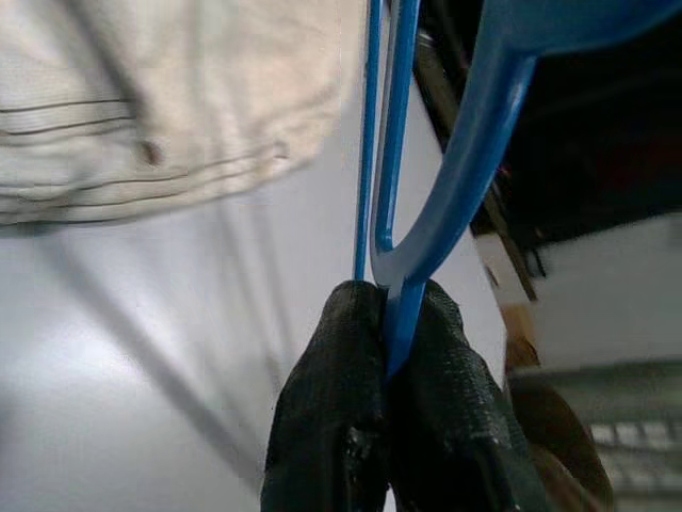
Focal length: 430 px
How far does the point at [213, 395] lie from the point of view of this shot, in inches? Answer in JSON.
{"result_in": 7.3}

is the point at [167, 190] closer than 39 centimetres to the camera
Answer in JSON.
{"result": true}

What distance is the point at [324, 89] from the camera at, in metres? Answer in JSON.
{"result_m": 0.333}

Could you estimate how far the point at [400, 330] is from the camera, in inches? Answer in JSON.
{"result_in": 2.6}

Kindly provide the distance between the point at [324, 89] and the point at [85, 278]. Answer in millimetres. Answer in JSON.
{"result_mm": 240}

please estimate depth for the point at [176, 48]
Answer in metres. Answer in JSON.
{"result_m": 0.201}

